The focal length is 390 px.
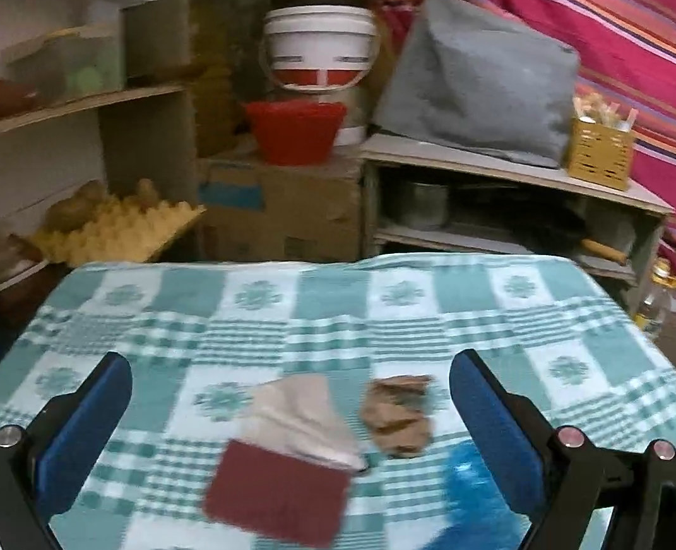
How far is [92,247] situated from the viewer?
597 millimetres

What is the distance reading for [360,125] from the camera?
100.3 cm

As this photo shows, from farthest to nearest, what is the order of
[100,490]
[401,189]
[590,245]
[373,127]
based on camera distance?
[373,127]
[401,189]
[590,245]
[100,490]

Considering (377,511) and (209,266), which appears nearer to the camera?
(377,511)

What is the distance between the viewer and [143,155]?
758mm

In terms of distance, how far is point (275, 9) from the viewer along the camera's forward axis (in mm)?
830

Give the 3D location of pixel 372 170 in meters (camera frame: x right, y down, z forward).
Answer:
(0.078, -0.225, 0.824)

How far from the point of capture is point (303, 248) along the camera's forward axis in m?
0.791

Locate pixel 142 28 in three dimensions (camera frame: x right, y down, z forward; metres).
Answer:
(-0.388, -0.504, 0.607)

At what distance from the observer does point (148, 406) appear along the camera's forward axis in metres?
0.277

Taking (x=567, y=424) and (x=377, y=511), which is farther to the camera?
(x=567, y=424)

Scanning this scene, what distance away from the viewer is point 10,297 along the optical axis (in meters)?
0.400

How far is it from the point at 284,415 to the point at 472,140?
31.63 inches

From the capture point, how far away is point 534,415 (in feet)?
0.264

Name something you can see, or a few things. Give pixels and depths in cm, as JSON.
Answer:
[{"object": "crumpled blue plastic bag", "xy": [462, 540], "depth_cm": 17.3}, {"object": "green-checked table", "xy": [175, 325], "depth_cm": 37.1}, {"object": "white bucket", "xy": [320, 47], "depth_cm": 84.4}, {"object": "red bowl", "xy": [295, 129], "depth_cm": 76.2}, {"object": "crumpled brown paper", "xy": [399, 417], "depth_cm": 26.6}]

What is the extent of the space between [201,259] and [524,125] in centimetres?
80.0

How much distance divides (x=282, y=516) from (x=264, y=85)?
1010 millimetres

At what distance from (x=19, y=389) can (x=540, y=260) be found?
0.645 m
